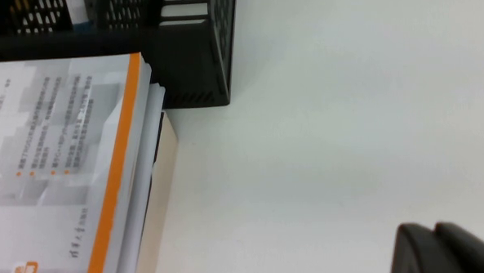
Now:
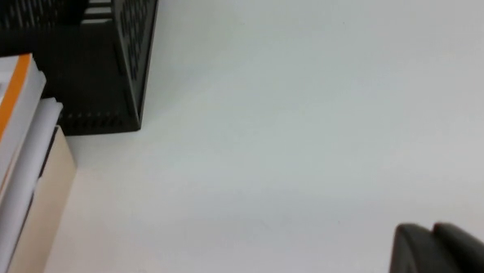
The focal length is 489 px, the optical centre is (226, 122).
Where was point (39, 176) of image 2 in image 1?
[154, 162]
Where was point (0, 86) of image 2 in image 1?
[118, 87]
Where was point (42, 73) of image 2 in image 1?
[148, 64]
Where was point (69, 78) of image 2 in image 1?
[170, 67]
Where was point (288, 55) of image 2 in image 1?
[369, 20]
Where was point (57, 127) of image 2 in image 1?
[163, 112]
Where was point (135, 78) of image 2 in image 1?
[224, 57]
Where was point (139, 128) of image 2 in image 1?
[228, 103]
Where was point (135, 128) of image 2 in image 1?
[225, 103]
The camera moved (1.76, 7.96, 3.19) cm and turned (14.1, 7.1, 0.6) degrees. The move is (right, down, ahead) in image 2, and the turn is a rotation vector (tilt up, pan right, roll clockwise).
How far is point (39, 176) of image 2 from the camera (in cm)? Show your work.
Same point in image 1: (154, 162)
Lens distortion: small
Corrected for the turn = (154, 162) rotated by (-14.1, -7.1, -0.6) degrees = (86, 292)
Disparity in y = 292 − 176 = 116 px
Pixels from centre = 292 − 122 = 170 px
Depth = (focal length × move down − pixels from centre × move ahead) ÷ disparity = (489 × 7.96 − 170 × 3.19) ÷ 116 = (3892.44 − 542.3) ÷ 116 = 3350.14 ÷ 116 = 28.9 cm
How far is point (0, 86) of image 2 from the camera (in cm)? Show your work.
Same point in image 1: (118, 87)
Lens distortion: small
Corrected for the turn = (118, 87) rotated by (-14.1, -7.1, -0.6) degrees = (50, 211)
Disparity in y = 211 − 86 = 125 px
Pixels from centre = 211 − 122 = 89 px
Depth = (focal length × move down − pixels from centre × move ahead) ÷ disparity = (489 × 7.96 − 89 × 3.19) ÷ 125 = (3892.44 − 283.91) ÷ 125 = 3608.53 ÷ 125 = 28.9 cm
